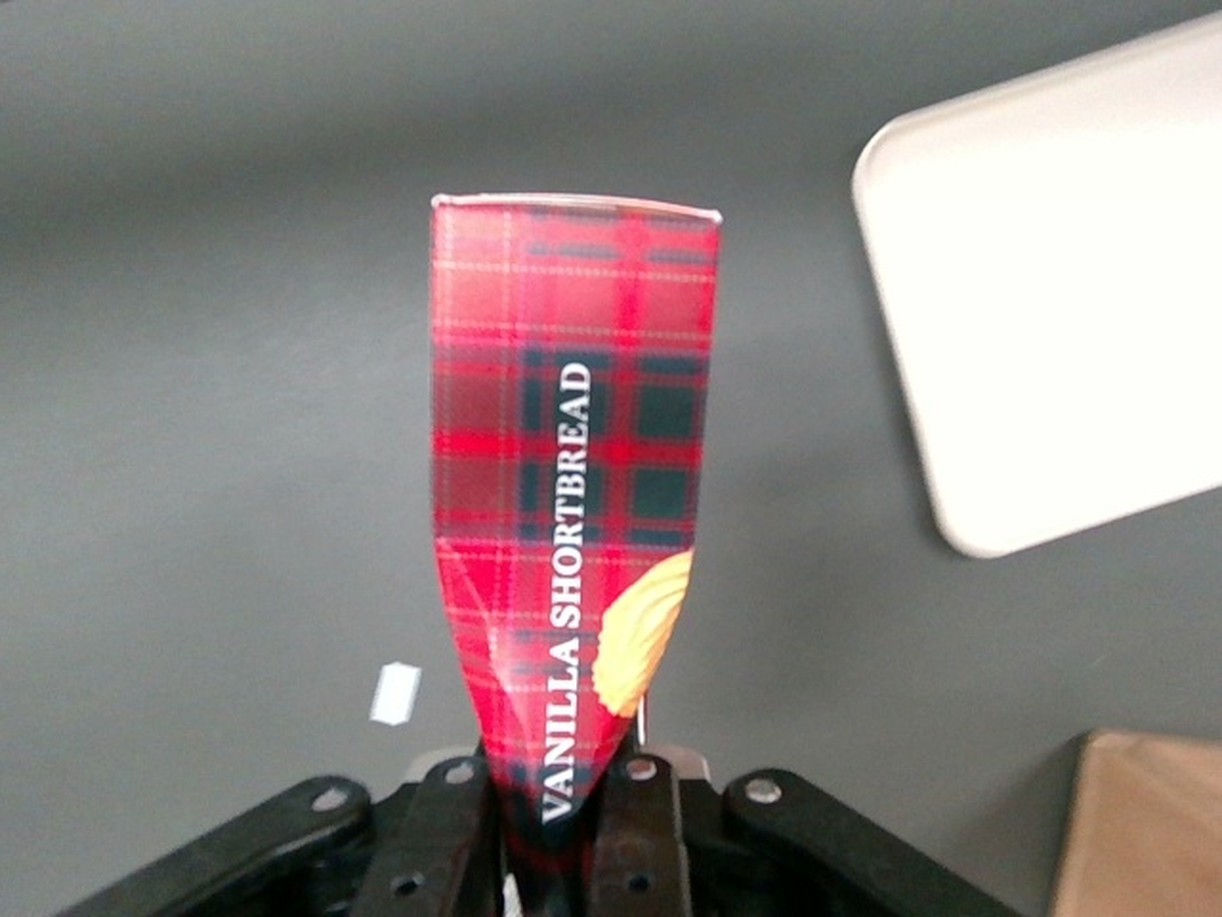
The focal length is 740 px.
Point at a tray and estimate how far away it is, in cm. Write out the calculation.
Position in the image: (1072, 270)
Endpoints: (1029, 77), (1142, 511)
Span in pixels = sqrt((1142 - 1029)**2 + (511 - 77)**2) = 448 px
Actual span ~ 27.3 cm
Depth = focal length * actual span / span in pixels = 740 * 27.3 / 448 = 45.1 cm
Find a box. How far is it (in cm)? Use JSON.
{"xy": [571, 478], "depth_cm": 10.9}
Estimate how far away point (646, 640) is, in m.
0.113
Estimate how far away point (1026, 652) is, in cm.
47.6
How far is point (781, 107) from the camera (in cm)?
42.8
